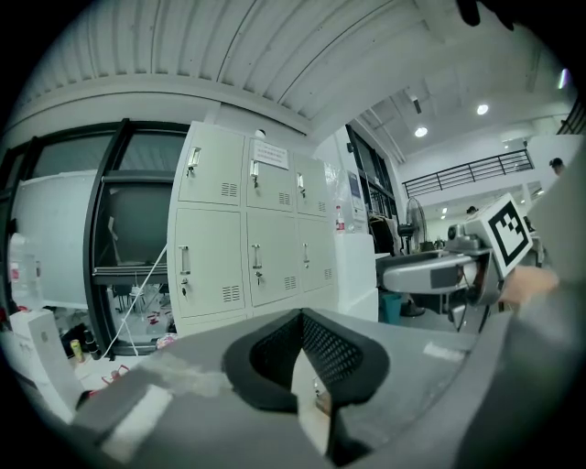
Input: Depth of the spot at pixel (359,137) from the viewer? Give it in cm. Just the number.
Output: 375.6
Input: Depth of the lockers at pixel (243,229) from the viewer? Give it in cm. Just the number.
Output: 57.7
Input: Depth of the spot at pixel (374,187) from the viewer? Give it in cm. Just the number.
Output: 336.7
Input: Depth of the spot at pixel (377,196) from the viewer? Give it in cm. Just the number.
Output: 349.2
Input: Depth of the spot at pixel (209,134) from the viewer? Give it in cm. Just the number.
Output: 51.4
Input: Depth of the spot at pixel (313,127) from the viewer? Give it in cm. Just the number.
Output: 147.6
